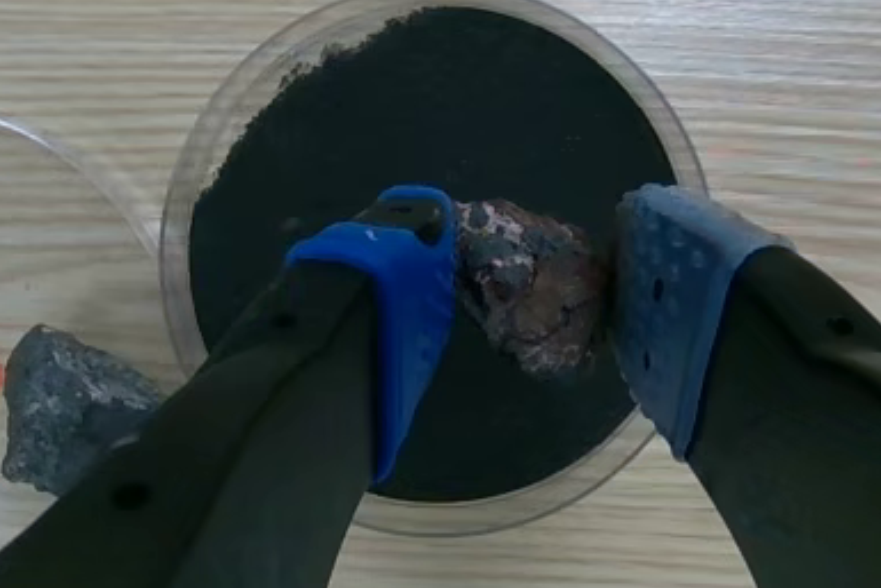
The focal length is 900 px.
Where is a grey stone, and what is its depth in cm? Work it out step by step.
Location: (67, 406)
Edge pixels: (32, 485), (99, 352)
Size in pixels = sqrt((99 - 32)^2 + (485 - 352)^2) = 149 px
True size ≈ 2.3 cm
Distance from the camera = focal length * true size / size in pixels = 900 * 2.3 / 149 = 13.9 cm
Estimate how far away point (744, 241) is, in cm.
11.7
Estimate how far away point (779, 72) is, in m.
0.161
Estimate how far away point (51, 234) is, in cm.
16.2
